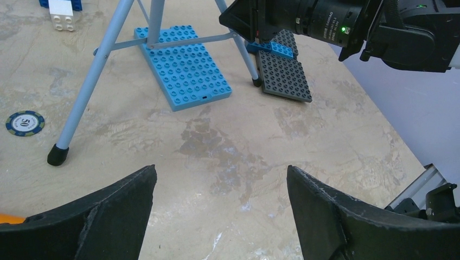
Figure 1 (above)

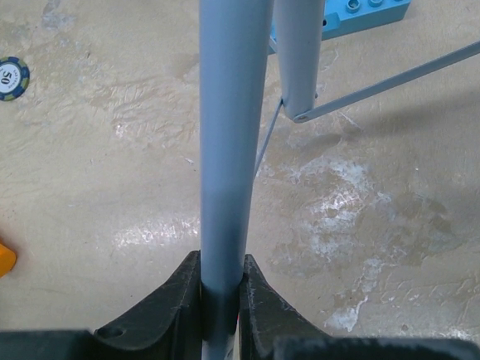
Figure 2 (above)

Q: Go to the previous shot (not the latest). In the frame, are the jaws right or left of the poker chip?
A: right
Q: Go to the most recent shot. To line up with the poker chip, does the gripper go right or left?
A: left
